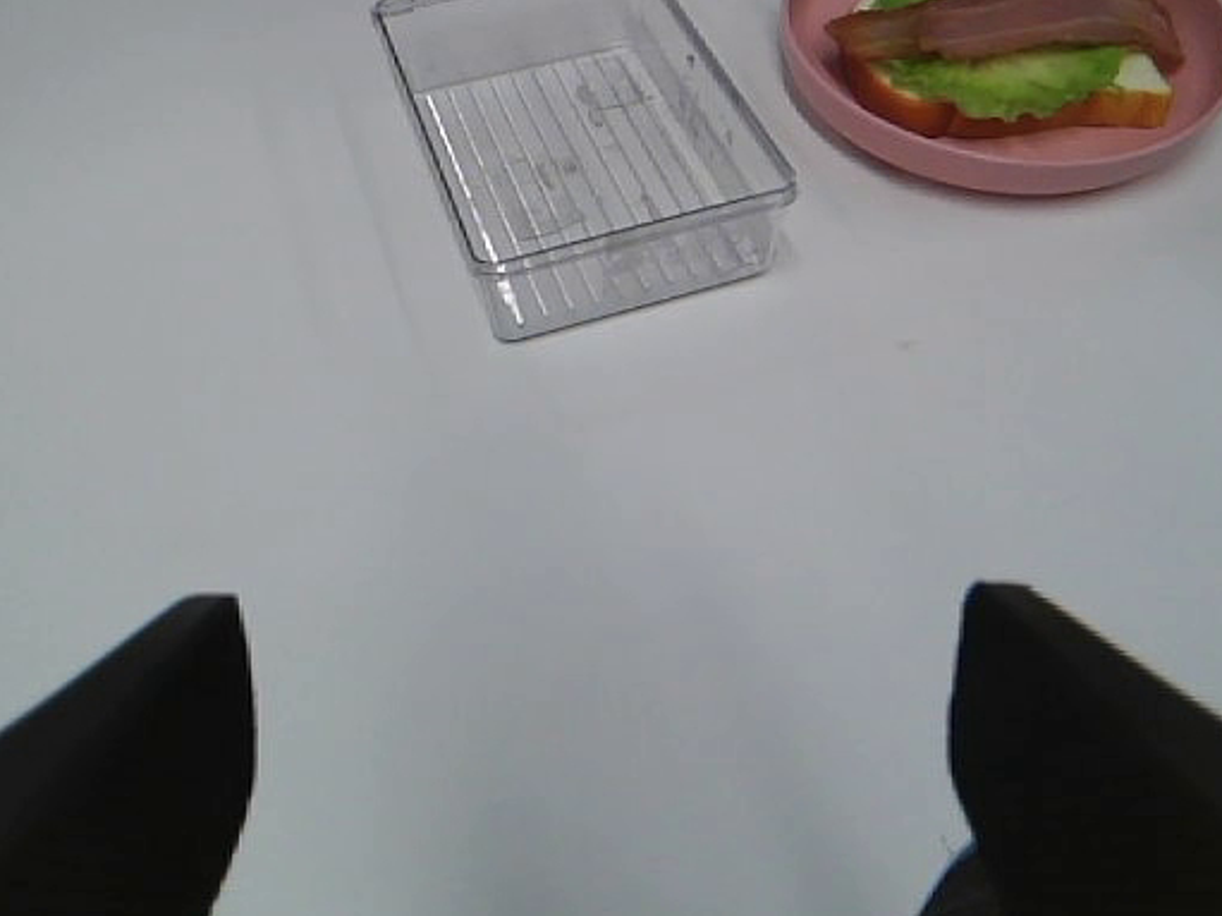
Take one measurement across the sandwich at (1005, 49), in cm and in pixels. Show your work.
Actual span ~ 15.3 cm
Endpoints: (841, 57), (1178, 41)
Apparent span = sqrt((1178 - 841)**2 + (57 - 41)**2) = 337 px
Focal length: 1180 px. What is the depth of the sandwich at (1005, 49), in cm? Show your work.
Depth = focal length * actual span / apparent span = 1180 * 15.3 / 337 = 53.6 cm
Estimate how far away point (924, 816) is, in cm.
34.9
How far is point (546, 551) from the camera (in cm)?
40.9
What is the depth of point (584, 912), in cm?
33.3
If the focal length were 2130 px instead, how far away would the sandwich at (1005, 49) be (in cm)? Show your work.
Depth = focal length * actual span / apparent span = 2130 * 15.3 / 337 = 96.7 cm
